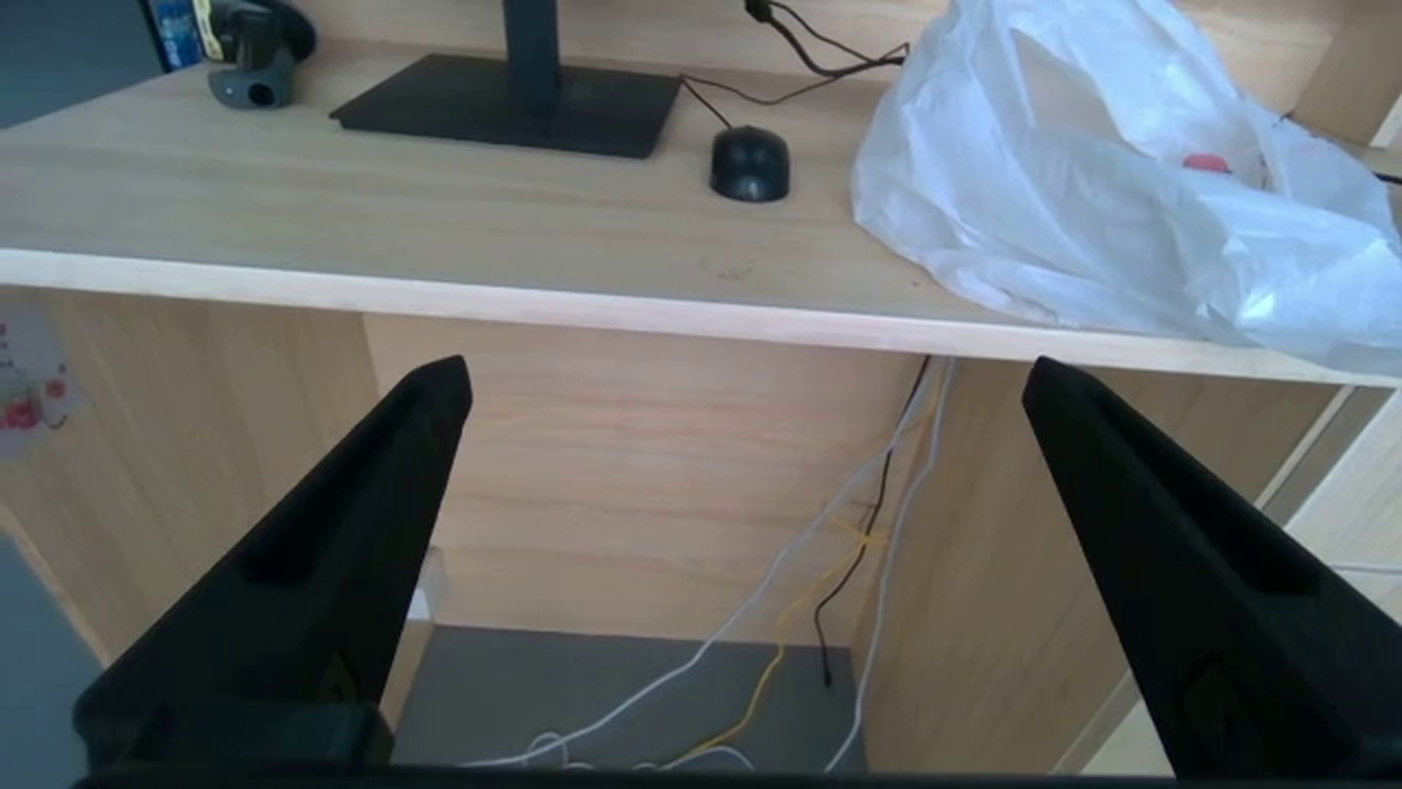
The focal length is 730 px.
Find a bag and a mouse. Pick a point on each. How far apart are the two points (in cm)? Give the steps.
Bag: at (1102, 196), depth ≈ 31.1 cm
Mouse: at (748, 150), depth ≈ 45.2 cm
Gap across the image ≈ 16.0 cm
Depth gap = 45.2 − 31.1 = 14.1 cm
Distance = √(gap across the image² + depth gap²) = √(16.0² + 14.1²) = 21.3 cm
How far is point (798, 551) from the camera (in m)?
1.110
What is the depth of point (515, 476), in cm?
105.0
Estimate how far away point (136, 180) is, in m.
0.408
